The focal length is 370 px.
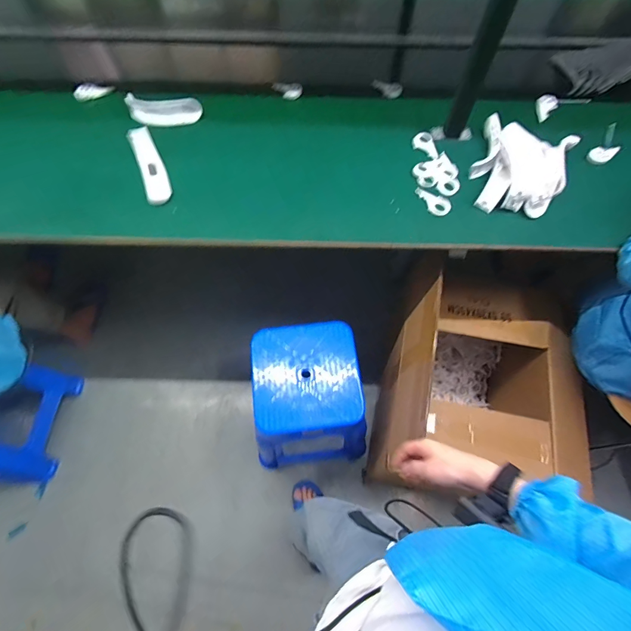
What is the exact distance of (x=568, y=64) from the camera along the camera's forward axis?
1158 millimetres

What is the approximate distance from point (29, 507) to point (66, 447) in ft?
0.698

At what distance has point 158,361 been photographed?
1.607 meters

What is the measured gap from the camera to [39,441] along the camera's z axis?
1.294m

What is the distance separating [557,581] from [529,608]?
0.025 meters

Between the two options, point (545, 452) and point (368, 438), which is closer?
point (545, 452)

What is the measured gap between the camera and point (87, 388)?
4.796 feet

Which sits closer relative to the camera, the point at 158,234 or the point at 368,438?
the point at 158,234

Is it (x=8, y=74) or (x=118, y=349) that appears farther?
(x=8, y=74)

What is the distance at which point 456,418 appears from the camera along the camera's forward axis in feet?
3.275

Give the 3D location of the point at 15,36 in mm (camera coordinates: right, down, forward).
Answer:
(-1531, -1427, 1871)

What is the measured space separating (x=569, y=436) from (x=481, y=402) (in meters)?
0.309

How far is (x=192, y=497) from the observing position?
1.279 metres

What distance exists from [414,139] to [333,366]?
663 millimetres

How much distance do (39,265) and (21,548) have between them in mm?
971

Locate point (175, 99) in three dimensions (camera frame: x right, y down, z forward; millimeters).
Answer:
(-393, -606, 1032)

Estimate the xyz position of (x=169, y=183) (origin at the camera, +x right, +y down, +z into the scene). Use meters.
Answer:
(-0.362, -0.325, 0.909)

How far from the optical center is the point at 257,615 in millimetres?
1117

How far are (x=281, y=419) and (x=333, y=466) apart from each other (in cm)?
53.8

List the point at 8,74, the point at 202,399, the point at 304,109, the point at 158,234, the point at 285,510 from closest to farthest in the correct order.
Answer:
the point at 158,234 → the point at 304,109 → the point at 285,510 → the point at 202,399 → the point at 8,74

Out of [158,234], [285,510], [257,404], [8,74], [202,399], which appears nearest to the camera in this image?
[158,234]

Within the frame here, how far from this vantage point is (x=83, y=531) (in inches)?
51.93

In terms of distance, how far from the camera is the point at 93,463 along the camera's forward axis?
139.5 cm
